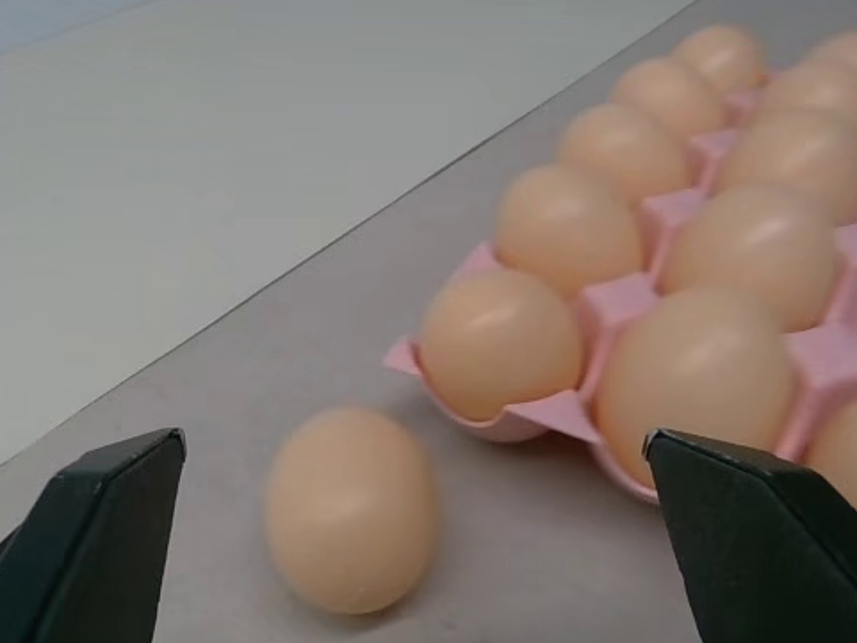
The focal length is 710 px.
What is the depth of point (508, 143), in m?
0.327
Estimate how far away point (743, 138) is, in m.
0.204
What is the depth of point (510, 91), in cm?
37.4
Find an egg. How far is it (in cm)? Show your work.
Location: (351, 487)
Opposite edges: (351, 408), (351, 613)
Span in the image = 613 - 408 = 205 px
Physical span ~ 4.5 cm
Distance = focal length * physical span / span in the image = 710 * 4.5 / 205 = 15.6 cm
